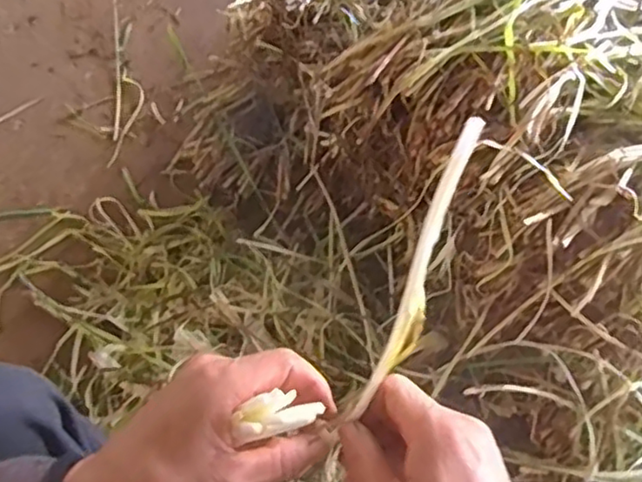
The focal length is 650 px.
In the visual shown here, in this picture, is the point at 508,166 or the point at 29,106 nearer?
the point at 508,166

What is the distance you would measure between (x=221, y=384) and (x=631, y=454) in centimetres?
60.8

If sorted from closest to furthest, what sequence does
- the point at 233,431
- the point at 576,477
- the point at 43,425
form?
the point at 233,431 < the point at 43,425 < the point at 576,477

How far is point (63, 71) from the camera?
1.053m

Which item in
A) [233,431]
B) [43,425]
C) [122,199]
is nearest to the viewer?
[233,431]

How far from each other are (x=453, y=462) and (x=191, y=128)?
31.06 inches

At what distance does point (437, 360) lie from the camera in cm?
74.6

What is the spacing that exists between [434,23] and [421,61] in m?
0.053

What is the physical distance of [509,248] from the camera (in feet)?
2.099

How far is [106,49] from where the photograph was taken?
1063 mm

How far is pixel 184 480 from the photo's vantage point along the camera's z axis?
0.307m

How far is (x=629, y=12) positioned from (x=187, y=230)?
2.006 feet

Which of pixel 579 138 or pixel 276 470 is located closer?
pixel 276 470

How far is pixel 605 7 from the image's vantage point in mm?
705

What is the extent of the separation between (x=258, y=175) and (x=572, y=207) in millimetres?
469

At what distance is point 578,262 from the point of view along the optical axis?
63.1 cm

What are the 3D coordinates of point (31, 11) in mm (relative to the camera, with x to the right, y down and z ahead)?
(-491, -389, 1107)

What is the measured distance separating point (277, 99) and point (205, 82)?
0.119 metres

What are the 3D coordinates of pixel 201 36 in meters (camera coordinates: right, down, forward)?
(-0.205, -0.352, 1.119)

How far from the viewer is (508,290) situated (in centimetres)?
69.0

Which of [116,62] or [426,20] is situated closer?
[426,20]

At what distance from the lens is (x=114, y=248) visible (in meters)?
0.914

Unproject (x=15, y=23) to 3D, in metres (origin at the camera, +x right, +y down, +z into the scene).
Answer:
(-0.515, -0.365, 1.097)
